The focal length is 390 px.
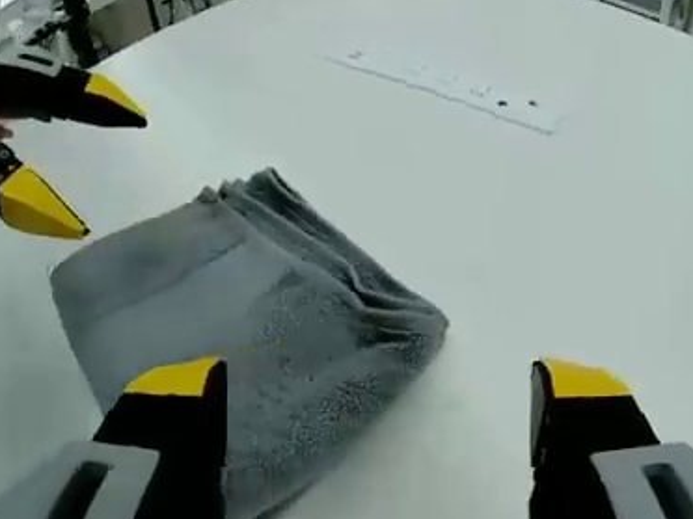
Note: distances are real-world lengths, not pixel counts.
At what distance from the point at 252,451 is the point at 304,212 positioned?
14.7 centimetres

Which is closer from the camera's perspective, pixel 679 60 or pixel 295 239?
pixel 295 239

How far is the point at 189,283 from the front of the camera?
220mm

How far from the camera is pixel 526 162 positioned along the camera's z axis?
0.979ft

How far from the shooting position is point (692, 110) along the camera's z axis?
0.328 metres

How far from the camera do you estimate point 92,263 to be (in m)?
0.218

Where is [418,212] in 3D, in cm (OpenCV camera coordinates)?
(5.1, -3.3, 27.8)

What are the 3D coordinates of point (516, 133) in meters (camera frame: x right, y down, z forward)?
(0.156, -0.112, 0.324)

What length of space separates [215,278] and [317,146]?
0.169m

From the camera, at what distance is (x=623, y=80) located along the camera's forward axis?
37.3 centimetres

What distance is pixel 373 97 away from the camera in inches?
14.99

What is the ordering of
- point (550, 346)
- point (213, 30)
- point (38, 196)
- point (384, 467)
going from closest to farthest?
point (38, 196) → point (384, 467) → point (550, 346) → point (213, 30)

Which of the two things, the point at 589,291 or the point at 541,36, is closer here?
the point at 589,291

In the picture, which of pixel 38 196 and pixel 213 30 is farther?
pixel 213 30

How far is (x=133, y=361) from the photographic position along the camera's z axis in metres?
0.181

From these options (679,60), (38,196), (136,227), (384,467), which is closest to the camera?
(38,196)

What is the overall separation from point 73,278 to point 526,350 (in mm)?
276

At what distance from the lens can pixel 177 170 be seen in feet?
1.113

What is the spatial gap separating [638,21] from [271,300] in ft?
2.783

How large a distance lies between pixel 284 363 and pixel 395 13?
0.582 meters

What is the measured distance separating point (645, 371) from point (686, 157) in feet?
0.835

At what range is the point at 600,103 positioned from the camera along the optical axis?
1.131ft

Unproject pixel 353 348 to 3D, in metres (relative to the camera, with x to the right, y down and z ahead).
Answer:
(0.003, 0.044, 0.189)
